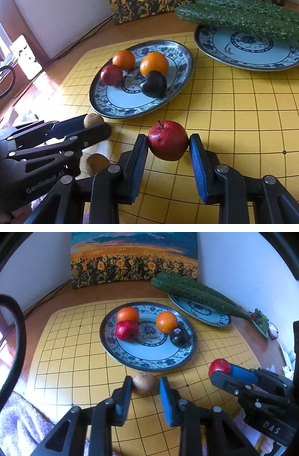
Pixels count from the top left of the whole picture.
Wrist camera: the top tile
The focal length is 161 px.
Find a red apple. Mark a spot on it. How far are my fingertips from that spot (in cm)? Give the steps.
Where the fingertips would meet: at (170, 141), depth ≈ 12.9 cm
Red apple: at (168, 140), depth ≈ 10.7 cm
Ahead = object depth − fingertip depth = 10.7 − 12.9 = -2.2 cm
Right of the fingertips ≈ -0.2 cm
Down from the fingertips ≈ -0.7 cm
Total distance = √(ahead² + right² + down²) = √((-2.2)² + (-0.2)² + (-0.7)²) = 2.3 cm
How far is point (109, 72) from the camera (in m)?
0.200
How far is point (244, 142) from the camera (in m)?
0.125
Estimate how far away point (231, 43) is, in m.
0.213
